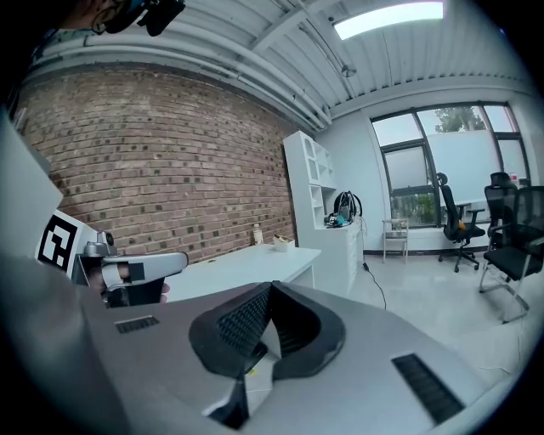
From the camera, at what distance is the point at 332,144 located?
84.99 inches

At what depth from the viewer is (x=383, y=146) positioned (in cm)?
170.7

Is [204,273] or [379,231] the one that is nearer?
[204,273]

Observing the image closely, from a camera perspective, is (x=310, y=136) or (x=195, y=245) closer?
(x=195, y=245)

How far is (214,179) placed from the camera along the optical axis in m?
0.92

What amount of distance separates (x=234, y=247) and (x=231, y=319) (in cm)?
100.8

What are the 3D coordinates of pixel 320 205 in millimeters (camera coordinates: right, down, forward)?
(584, -167, 1501)

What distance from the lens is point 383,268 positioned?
143.9 centimetres

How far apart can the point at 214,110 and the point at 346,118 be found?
2.38 meters

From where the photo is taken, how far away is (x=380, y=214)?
1799mm

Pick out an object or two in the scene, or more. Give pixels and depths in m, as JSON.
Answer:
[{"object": "box", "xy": [282, 244], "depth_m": 0.801}]

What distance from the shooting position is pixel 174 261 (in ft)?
0.41

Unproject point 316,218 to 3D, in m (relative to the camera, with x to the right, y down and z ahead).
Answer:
(0.528, -0.002, 1.503)

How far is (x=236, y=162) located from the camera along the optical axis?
3.509ft

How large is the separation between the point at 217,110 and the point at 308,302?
1460 mm

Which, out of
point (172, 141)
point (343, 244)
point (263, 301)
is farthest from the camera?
point (343, 244)

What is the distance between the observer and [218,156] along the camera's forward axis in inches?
37.28

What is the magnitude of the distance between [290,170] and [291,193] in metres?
0.29
